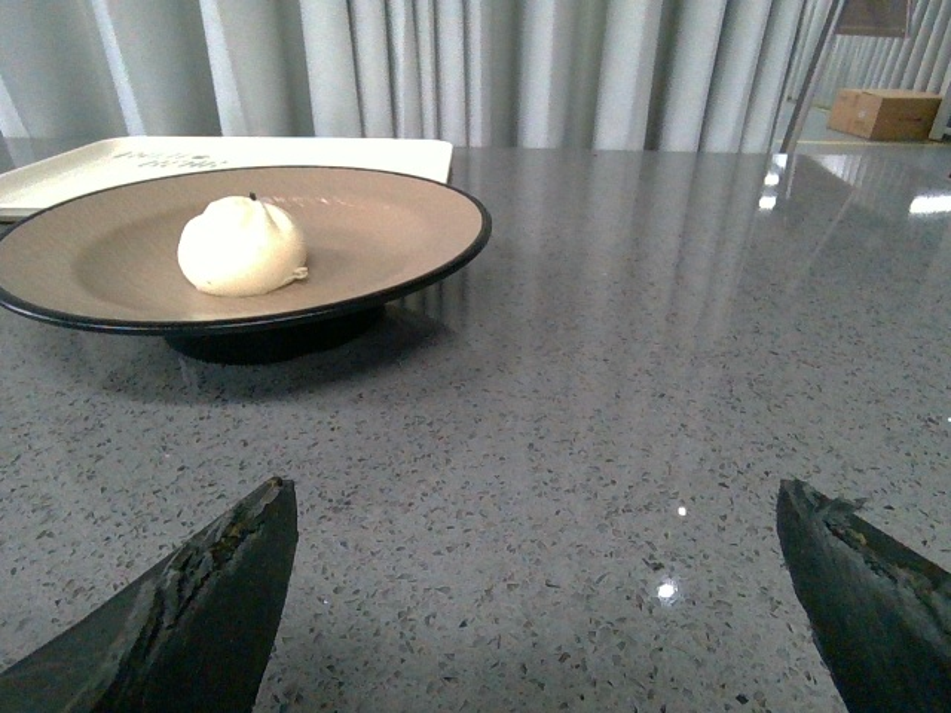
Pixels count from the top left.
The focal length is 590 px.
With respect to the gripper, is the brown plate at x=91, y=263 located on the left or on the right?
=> Left.
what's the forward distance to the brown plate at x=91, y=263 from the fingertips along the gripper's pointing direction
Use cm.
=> 19.0 cm.
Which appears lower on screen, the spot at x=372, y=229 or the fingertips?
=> The fingertips.
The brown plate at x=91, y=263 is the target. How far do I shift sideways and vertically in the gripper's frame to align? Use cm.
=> Left: 19.2 cm / down: 2.9 cm.
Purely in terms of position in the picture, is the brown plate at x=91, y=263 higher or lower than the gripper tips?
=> Higher.
